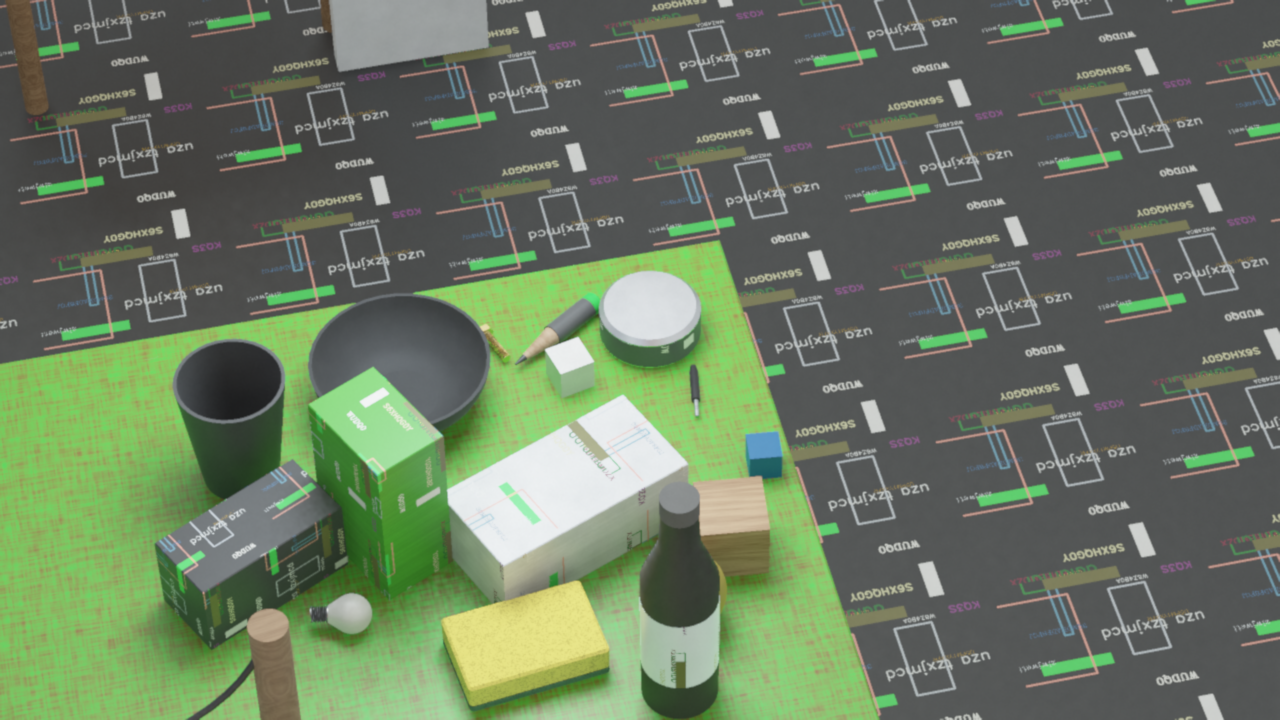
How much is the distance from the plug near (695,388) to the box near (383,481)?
0.35 m.
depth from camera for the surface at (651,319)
3.06 m.
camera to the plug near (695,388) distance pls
3.05 m.
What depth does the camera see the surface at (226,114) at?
4.47 m.
